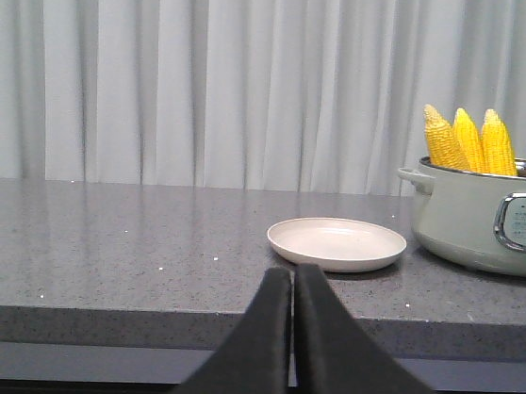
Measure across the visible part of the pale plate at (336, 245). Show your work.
True size ≈ 18.6 cm
Endpoints: (271, 245), (405, 245)
Size in the image = 405 − 271 = 134 px
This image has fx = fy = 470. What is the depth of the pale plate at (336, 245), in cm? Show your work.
Distance from the camera = focal length × true size / size in the image = 470 × 18.6 / 134 = 65.2 cm
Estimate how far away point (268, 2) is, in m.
1.04
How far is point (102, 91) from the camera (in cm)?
105.7
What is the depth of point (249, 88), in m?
1.08
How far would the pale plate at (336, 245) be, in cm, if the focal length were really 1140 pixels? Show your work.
Distance from the camera = focal length × true size / size in the image = 1140 × 18.6 / 134 = 158.2 cm
